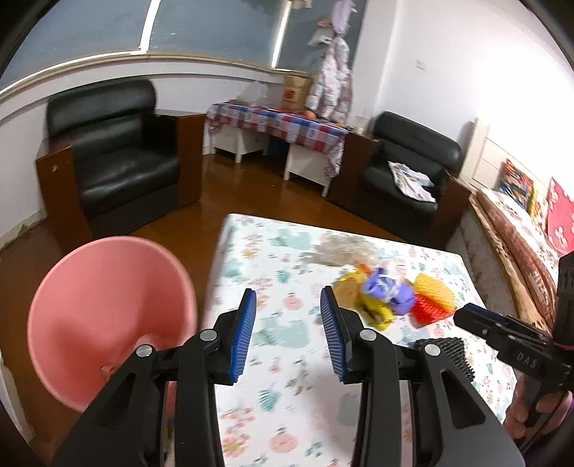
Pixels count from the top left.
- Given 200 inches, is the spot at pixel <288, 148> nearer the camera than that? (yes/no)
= Yes.
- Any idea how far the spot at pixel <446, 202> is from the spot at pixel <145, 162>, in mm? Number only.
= 1688
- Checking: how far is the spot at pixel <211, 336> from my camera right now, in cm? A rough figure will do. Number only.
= 8
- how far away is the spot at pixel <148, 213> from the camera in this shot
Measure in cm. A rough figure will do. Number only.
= 97
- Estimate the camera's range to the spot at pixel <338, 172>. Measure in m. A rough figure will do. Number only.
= 1.44
